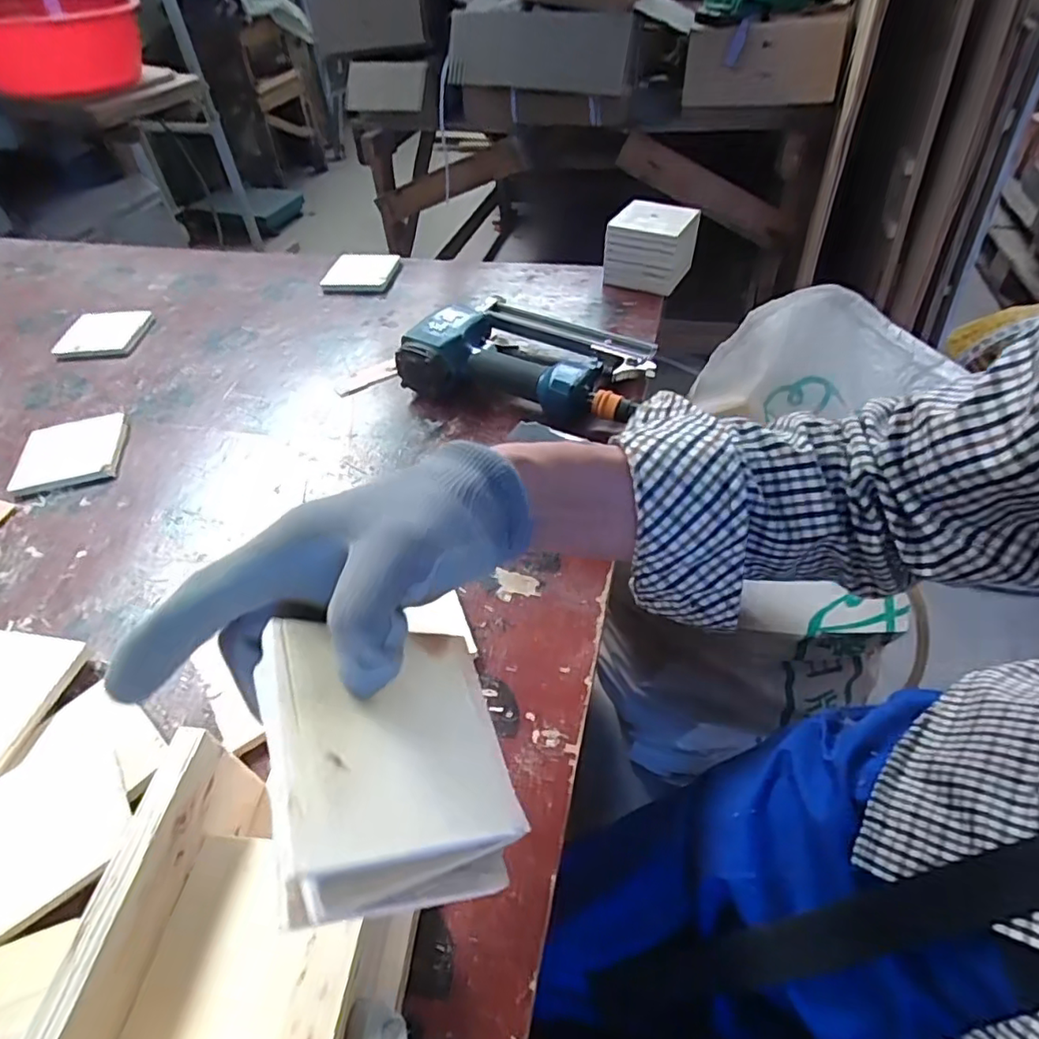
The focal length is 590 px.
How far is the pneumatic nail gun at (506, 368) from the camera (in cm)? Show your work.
Edge pixels: (411, 329), (652, 375)
True size ~ 25.8 cm
Apparent size = sqrt((652 - 411)**2 + (375 - 329)**2) = 245 px
Depth = focal length * true size / apparent size = 590 * 25.8 / 245 = 62.1 cm
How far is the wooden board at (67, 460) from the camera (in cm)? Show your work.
Edge pixels: (7, 491), (125, 415)
True size ~ 14.0 cm
Apparent size = sqrt((125 - 7)**2 + (491 - 415)**2) = 140 px
Depth = focal length * true size / apparent size = 590 * 14.0 / 140 = 59.0 cm
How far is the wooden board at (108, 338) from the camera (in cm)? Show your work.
Edge pixels: (51, 352), (152, 314)
True size ~ 13.3 cm
Apparent size = sqrt((152 - 51)**2 + (352 - 314)**2) = 108 px
Depth = focal length * true size / apparent size = 590 * 13.3 / 108 = 72.7 cm
